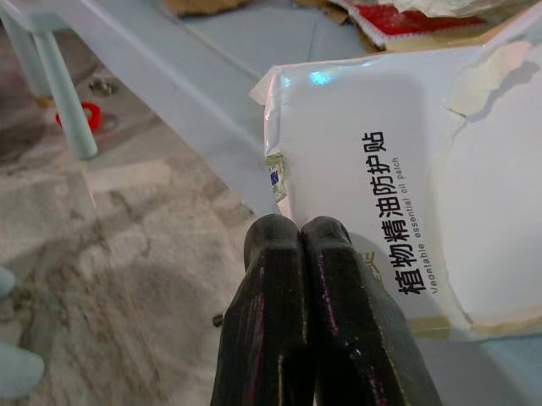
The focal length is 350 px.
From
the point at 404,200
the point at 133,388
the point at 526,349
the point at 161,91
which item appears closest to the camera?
the point at 526,349

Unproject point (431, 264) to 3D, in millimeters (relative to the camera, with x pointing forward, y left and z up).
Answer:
(104, -48, -19)

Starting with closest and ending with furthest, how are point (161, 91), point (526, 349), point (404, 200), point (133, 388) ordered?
point (526, 349), point (404, 200), point (161, 91), point (133, 388)

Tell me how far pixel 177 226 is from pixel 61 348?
403mm

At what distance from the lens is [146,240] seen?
3.185 feet

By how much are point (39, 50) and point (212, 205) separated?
62.4 centimetres

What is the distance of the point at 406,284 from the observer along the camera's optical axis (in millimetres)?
101

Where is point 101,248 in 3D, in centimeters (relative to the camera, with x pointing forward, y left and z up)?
(94.7, 47.6, -12.5)

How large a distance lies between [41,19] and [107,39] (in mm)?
890

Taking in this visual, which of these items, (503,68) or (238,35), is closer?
(503,68)

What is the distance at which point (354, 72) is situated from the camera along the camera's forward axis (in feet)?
0.429

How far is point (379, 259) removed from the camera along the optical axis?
0.105 metres

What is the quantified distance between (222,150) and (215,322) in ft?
2.481

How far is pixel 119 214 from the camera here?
3.354 feet

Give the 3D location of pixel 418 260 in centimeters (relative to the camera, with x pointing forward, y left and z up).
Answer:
(10.5, -4.5, -1.7)

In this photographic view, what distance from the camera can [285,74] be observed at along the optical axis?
0.424 feet

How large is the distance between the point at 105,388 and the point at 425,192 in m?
0.863

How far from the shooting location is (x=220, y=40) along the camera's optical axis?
0.667ft

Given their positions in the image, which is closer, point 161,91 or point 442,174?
point 442,174

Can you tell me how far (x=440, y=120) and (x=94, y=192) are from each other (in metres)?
1.131

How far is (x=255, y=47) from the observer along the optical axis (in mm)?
200

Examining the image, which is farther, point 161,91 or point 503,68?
point 161,91

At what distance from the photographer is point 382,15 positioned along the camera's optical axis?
0.699 feet
